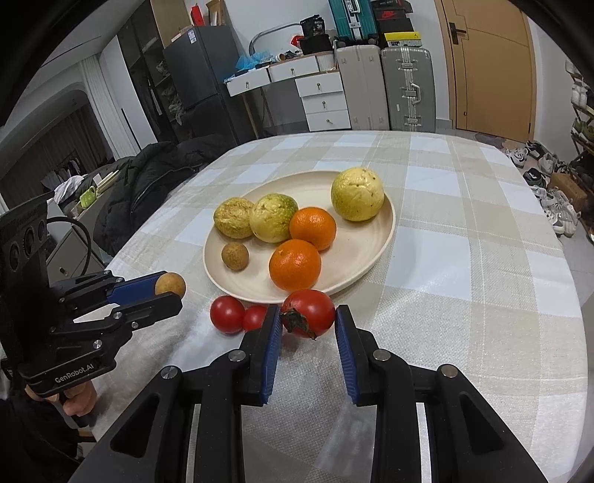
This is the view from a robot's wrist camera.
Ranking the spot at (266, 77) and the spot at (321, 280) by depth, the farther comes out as the spot at (266, 77).
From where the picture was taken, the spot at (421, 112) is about one hundred twenty-four centimetres away.
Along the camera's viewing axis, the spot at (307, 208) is nineteen centimetres out.
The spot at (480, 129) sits one hundred forty-two centimetres from the camera.
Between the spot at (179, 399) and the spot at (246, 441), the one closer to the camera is the spot at (179, 399).
